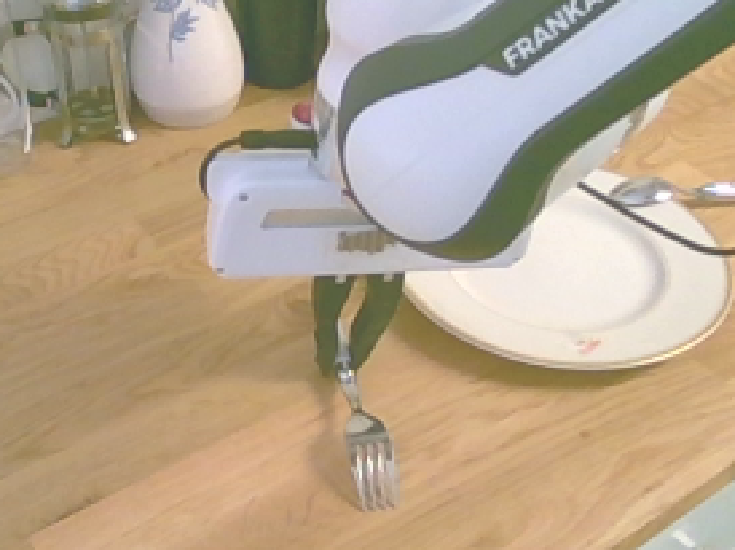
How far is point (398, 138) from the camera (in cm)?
42.3
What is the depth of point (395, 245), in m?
0.635
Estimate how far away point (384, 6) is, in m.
0.507
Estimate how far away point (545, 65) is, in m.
0.381
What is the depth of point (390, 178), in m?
0.431
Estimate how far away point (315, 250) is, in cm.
63.0
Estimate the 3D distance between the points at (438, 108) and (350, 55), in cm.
13.5
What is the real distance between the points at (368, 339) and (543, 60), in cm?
34.4
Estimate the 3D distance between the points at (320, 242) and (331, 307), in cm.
6.3
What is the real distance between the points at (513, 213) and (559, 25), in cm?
8.0
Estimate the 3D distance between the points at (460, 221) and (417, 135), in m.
0.039
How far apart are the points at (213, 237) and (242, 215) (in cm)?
2.3
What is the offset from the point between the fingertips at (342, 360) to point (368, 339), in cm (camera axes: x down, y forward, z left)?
-1.7, -2.7, -1.6
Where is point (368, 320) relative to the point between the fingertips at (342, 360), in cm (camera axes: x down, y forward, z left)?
-3.1, -3.9, -1.5
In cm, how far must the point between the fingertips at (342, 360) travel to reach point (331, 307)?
6.6
